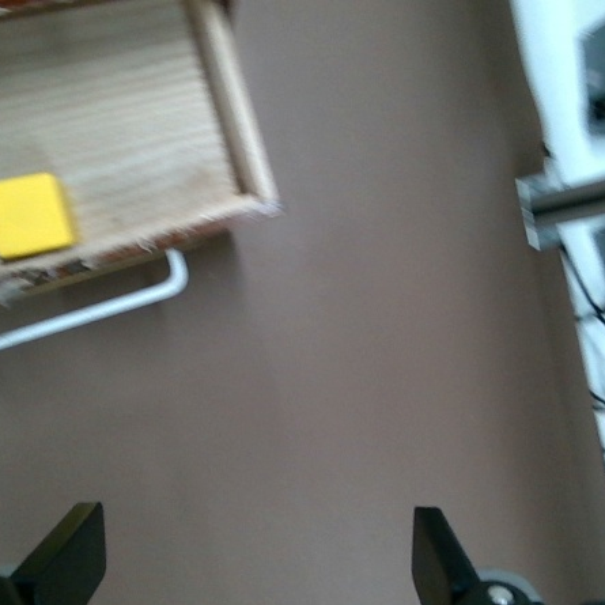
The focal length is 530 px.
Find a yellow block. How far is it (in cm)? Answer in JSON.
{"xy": [27, 216], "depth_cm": 33.6}
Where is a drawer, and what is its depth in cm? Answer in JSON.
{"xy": [118, 98], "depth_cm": 39.0}
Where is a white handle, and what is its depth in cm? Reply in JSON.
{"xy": [173, 286], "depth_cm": 39.6}
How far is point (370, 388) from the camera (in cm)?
58.4
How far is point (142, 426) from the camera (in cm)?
53.6
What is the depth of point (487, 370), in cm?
61.2
